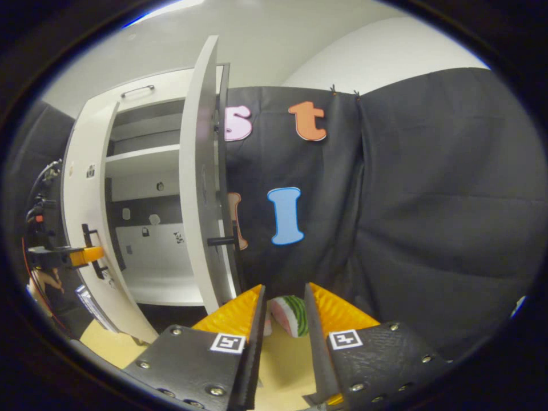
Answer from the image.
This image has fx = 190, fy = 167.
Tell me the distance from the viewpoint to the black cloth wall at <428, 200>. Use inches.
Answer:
19.7 inches
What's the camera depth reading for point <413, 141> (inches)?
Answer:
22.0 inches
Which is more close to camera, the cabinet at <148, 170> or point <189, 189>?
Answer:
Point <189, 189>
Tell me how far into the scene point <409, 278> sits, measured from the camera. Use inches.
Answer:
20.3 inches
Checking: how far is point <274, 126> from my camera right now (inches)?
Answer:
29.8 inches
